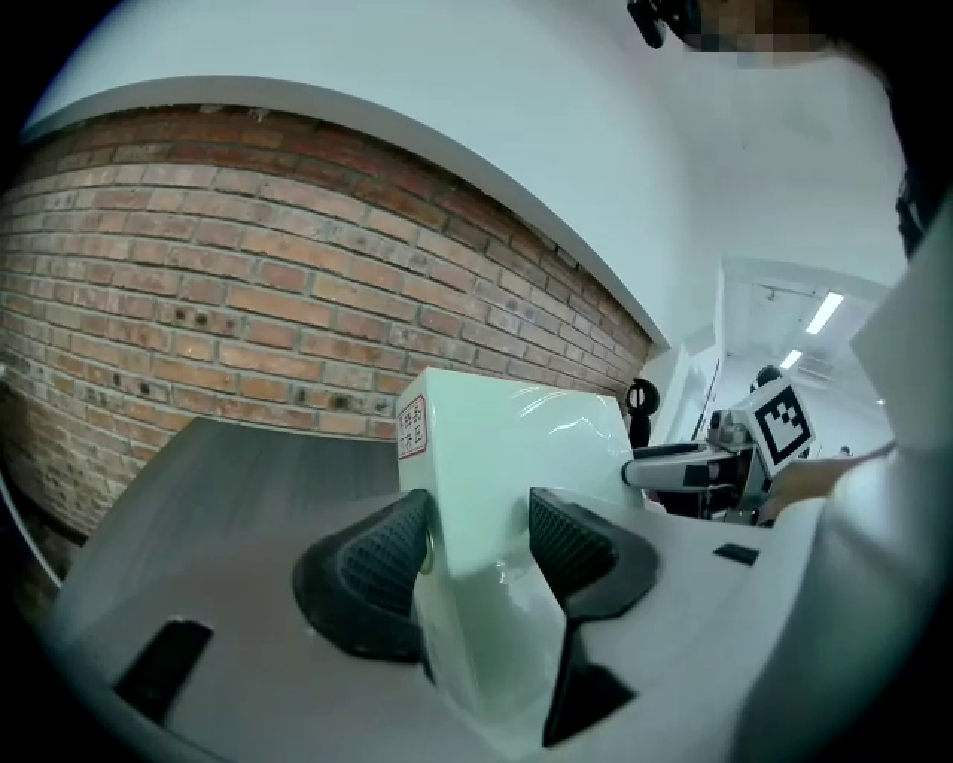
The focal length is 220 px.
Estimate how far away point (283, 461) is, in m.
0.337
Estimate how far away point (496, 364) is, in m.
0.662
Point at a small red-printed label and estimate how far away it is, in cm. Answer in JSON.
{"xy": [411, 422], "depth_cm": 10.8}
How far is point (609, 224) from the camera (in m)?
0.564
